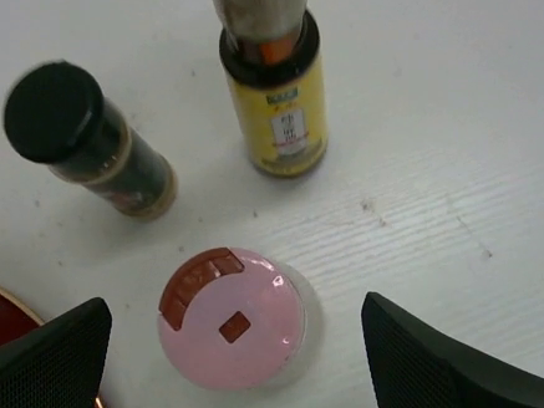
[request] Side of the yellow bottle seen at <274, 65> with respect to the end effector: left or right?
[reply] Right.
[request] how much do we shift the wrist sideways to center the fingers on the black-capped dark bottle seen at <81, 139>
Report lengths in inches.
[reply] Left 2.3 in.
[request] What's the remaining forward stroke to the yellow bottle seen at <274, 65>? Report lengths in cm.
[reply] 7.6 cm.
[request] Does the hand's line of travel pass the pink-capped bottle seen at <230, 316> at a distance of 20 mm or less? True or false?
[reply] True.
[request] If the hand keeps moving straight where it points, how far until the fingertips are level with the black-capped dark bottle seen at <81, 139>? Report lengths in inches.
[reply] 2.6 in.
